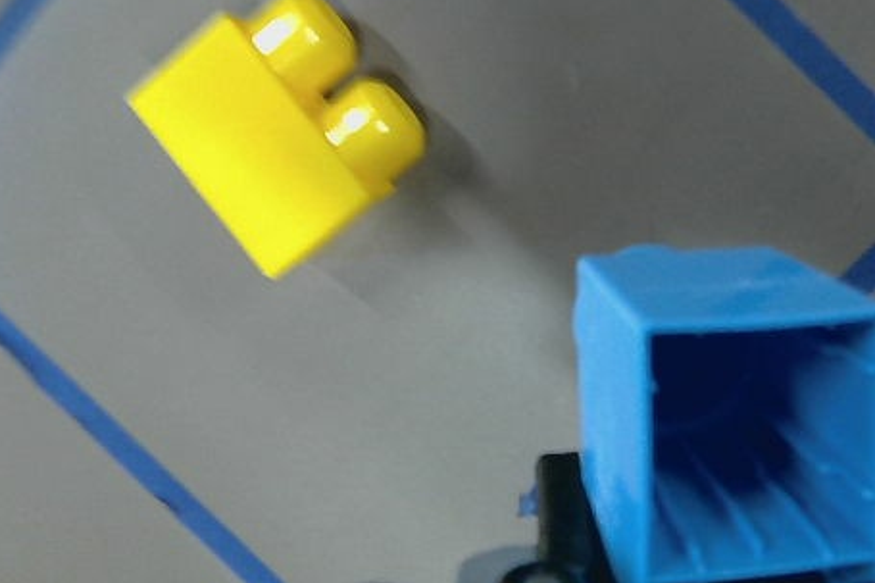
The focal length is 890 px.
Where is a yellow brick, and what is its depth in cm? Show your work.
Location: (279, 137)
Opposite edges: (206, 23), (358, 217)
Span in pixels = sqrt((358 - 206)**2 + (217 - 23)**2) = 246 px
Real span ~ 6.6 cm
Distance from the camera = focal length * real span / span in pixels = 890 * 6.6 / 246 = 23.9 cm
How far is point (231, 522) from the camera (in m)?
0.288
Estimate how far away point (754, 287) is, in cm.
13.5
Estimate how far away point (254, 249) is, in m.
0.246
